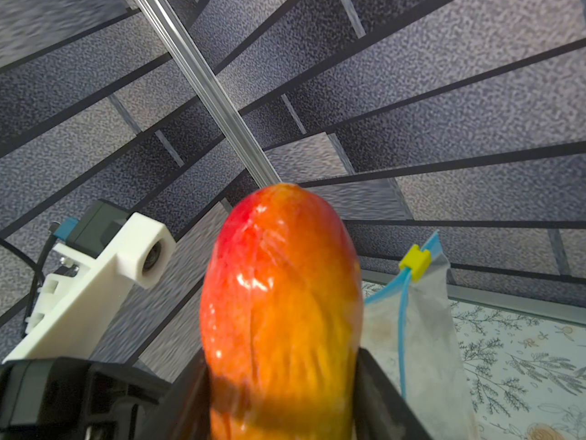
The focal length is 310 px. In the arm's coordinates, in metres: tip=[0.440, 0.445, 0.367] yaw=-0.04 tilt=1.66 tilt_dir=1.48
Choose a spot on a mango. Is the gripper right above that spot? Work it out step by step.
Mango: pixel (281, 294)
Spot straight below the gripper: (279, 366)
Error right in the picture ≈ 0.017 m
Error up in the picture ≈ -0.008 m (measured in the arm's xy plane; from this camera angle, the point appears above the landing spot)
Picture right, in the arm's axes = (cos(yaw), sin(yaw)) = (cos(-0.04), sin(-0.04)) = (0.999, -0.040)
Picture up, in the arm's axes = (-sin(yaw), cos(yaw)) = (0.040, 0.999)
Move = error right × picture right + error up × picture up = 0.017 × (0.999, -0.040) + (-0.008) × (0.040, 0.999) = (0.017, -0.009) m
Goal = tip + move = (0.440, 0.445) + (0.017, -0.009) = (0.457, 0.436) m
Distance to move = √(0.017² + (-0.009)²) = 0.019 m
Lined up (within 0.02 m)? 0.019 < 0.02, so yes
